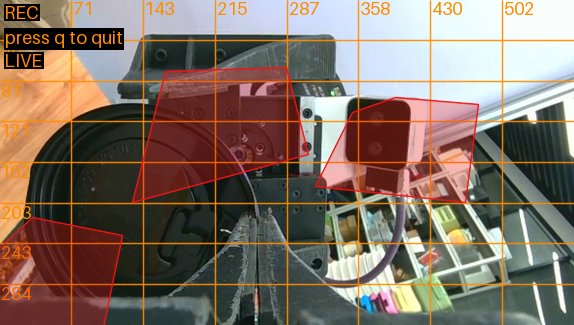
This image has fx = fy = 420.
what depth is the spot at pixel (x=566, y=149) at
3765 mm
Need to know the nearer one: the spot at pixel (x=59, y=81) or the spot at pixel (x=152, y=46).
the spot at pixel (x=152, y=46)
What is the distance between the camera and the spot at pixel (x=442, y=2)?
735 mm
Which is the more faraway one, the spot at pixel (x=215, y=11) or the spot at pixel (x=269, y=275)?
the spot at pixel (x=215, y=11)
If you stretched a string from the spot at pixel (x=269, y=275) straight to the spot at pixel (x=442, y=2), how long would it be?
762 mm
